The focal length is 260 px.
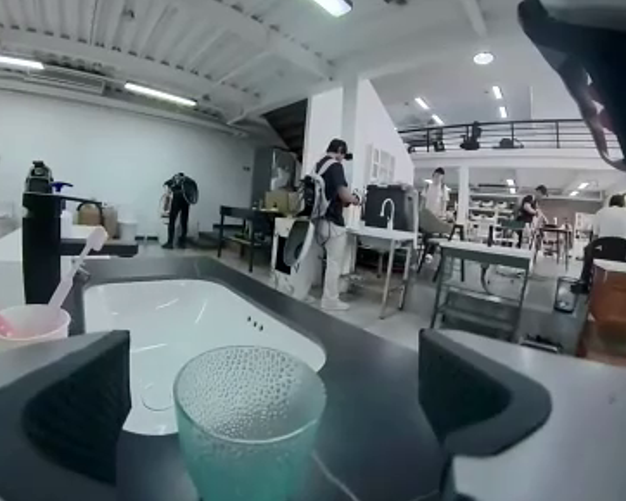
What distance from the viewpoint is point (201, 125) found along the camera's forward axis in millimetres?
4051

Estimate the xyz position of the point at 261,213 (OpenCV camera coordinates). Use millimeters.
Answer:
(-673, -488, 3377)

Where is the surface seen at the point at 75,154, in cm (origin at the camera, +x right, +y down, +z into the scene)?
(-358.4, -135.4, 282.0)

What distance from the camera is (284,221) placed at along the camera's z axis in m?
2.870

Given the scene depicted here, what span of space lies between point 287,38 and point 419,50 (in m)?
1.443

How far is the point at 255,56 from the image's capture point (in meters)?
2.724

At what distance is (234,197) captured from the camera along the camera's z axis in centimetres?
488.8

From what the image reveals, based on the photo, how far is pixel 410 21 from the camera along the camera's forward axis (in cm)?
193.0

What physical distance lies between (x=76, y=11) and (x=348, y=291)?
4.477 metres

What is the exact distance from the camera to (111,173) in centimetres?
331.3

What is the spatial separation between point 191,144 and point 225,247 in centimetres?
200.1

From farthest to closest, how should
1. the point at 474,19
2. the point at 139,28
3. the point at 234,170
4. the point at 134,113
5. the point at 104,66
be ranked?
the point at 234,170
the point at 134,113
the point at 104,66
the point at 139,28
the point at 474,19

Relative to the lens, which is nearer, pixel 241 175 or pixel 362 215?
pixel 362 215

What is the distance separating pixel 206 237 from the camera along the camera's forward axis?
4.614 m

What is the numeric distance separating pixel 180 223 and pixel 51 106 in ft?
9.258

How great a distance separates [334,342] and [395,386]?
11.6cm

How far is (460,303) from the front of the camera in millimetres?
2261

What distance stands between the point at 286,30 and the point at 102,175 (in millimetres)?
3470

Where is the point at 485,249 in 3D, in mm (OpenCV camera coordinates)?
(1341, 25, 1893)

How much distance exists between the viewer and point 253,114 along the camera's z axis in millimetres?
4049

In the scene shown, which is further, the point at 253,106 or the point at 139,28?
the point at 253,106

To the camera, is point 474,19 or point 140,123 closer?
point 474,19

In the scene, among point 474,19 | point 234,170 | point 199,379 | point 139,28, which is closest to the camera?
point 199,379
